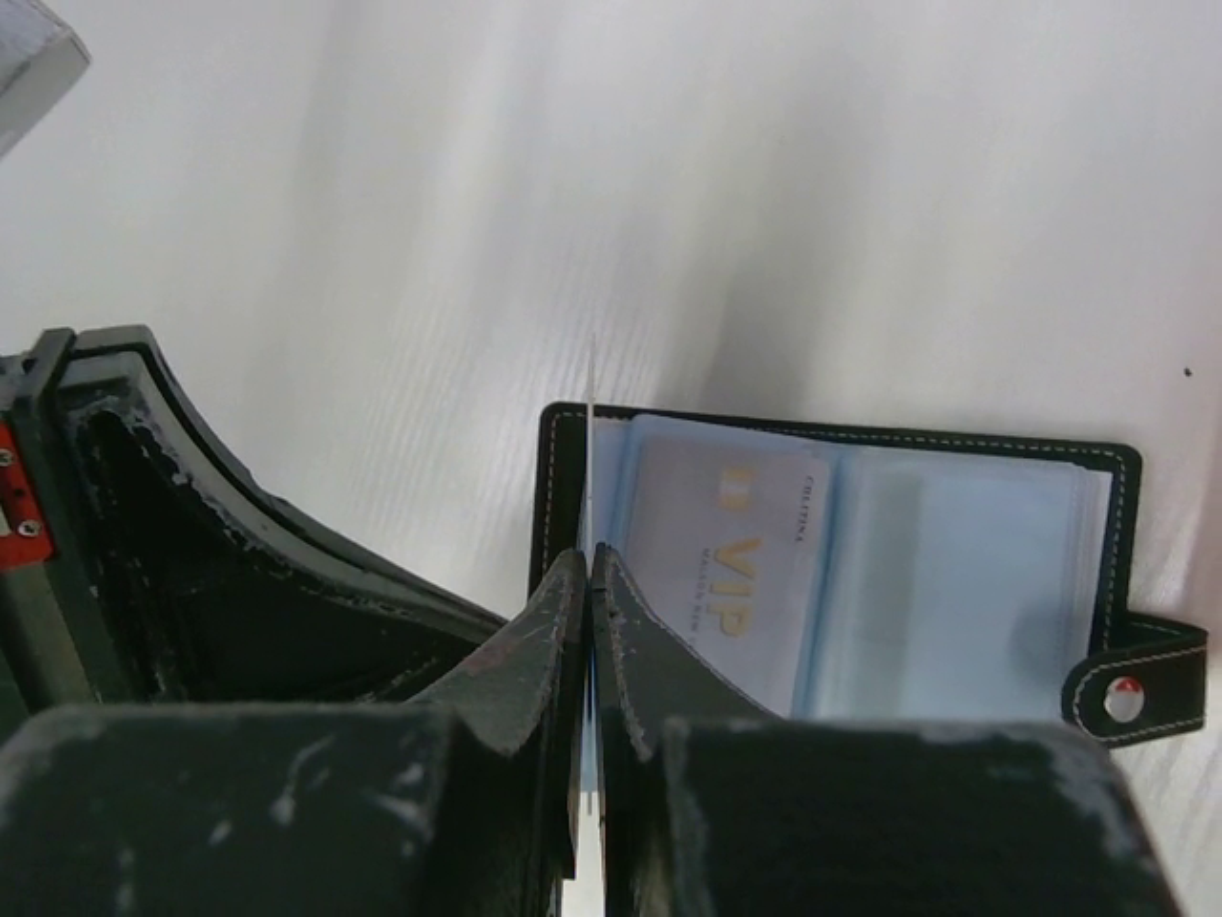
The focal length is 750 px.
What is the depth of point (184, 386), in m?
0.332
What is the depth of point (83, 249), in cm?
36.5
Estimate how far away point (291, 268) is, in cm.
30.5
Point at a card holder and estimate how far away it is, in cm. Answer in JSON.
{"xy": [1135, 688], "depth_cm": 16.2}
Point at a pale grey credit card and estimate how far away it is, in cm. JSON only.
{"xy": [722, 535], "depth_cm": 21.6}
